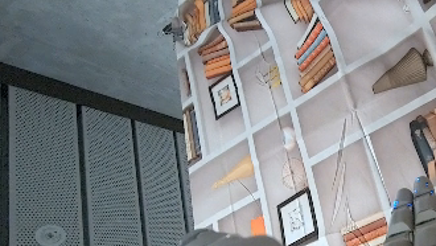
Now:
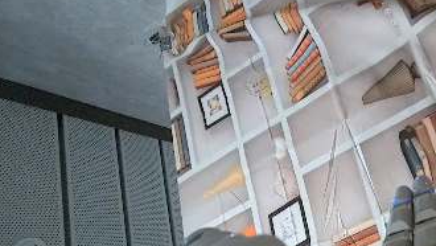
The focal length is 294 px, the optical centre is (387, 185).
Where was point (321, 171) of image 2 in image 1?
[330, 162]
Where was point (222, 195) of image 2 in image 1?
[232, 185]
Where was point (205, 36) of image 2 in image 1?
[216, 26]
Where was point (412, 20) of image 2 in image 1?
[425, 5]
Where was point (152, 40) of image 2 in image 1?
[165, 31]
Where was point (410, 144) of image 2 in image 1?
[421, 135]
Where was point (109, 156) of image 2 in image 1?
[125, 147]
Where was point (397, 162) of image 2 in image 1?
[407, 153]
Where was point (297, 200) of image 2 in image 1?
[306, 191]
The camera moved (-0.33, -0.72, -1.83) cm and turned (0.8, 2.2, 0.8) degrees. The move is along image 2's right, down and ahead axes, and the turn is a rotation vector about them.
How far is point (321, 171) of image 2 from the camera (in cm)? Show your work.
Same point in image 1: (330, 162)
Lens distortion: small
Corrected for the turn = (330, 162) rotated by (-0.8, -2.2, -0.8) degrees = (318, 167)
Parallax in y = 167 − 171 = -4 px, too small to triangulate
Estimated depth ≈ 66.1 cm
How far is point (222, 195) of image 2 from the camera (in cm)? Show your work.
Same point in image 1: (232, 185)
Lens distortion: small
Corrected for the turn = (232, 185) rotated by (-0.8, -2.2, -0.8) degrees = (217, 191)
Parallax in x = 217 − 222 = -5 px, too small to triangulate
Estimated depth ≈ 75.2 cm
